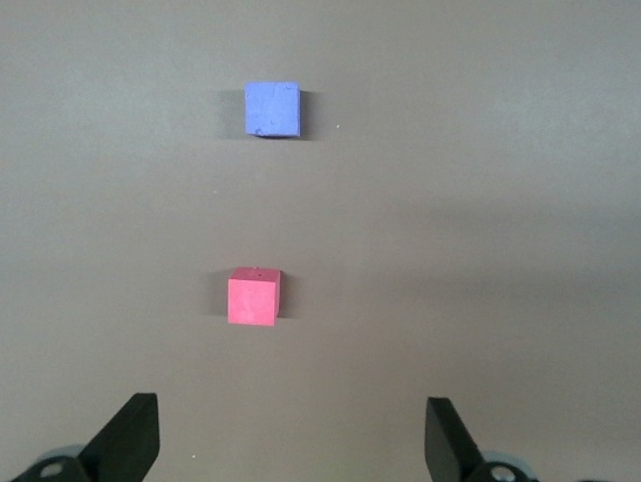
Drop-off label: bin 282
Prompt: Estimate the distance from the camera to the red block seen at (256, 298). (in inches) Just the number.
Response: 22.6

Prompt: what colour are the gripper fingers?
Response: Black

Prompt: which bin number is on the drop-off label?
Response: Bin 282

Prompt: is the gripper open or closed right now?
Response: Open

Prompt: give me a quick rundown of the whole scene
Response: Two cubes, one blue and one pink, sit apart on a plain grey-brown surface. The blue one is further up the frame and the pink one is nearer the gripper. Two dark gripper fingers show at the bottom corners, with nothing between them.

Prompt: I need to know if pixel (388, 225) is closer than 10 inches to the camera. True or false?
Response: False

